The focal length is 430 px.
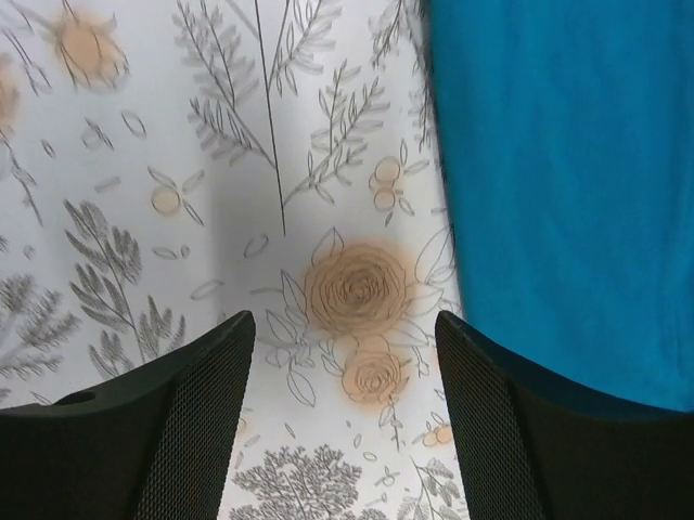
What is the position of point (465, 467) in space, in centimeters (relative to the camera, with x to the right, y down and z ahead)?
(3.1, 5.4, 11.2)

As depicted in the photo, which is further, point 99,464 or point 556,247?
point 556,247

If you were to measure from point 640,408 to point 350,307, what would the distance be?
0.112 m

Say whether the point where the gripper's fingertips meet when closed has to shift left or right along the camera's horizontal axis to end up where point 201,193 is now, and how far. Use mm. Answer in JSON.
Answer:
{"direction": "left", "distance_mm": 48}

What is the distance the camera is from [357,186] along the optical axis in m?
0.153

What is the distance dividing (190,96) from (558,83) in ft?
0.408

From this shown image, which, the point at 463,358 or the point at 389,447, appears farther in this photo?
the point at 389,447

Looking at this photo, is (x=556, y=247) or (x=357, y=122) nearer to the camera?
(x=357, y=122)

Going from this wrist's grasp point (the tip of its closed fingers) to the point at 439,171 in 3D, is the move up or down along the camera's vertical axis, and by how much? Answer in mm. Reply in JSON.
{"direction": "up", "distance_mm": 53}

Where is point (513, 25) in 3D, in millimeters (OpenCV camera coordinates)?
(54, -77, 136)

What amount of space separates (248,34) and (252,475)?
17.8cm

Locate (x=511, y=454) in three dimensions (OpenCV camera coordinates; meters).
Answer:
(0.031, 0.036, 0.081)

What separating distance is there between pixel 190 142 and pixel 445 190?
9.1cm

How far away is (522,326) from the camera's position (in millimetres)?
183

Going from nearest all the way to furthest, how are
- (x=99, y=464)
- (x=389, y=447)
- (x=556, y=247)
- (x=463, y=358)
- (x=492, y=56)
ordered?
(x=99, y=464) → (x=463, y=358) → (x=492, y=56) → (x=556, y=247) → (x=389, y=447)

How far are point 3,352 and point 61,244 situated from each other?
48 millimetres

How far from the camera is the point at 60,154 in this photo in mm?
133

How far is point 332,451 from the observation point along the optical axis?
195 millimetres

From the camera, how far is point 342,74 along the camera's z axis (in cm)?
13.8

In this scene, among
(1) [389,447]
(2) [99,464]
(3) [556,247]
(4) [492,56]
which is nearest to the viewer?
(2) [99,464]

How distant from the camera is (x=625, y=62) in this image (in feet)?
0.484

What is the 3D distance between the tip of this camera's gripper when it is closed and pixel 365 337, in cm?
3.0

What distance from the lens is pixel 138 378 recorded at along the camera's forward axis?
0.286 feet

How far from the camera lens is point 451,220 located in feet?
0.535

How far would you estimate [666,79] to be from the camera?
15.3 centimetres

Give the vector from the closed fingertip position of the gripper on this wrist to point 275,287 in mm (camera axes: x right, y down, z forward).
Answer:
(-26, -11, 12)

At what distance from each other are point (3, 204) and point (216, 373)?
0.309 ft
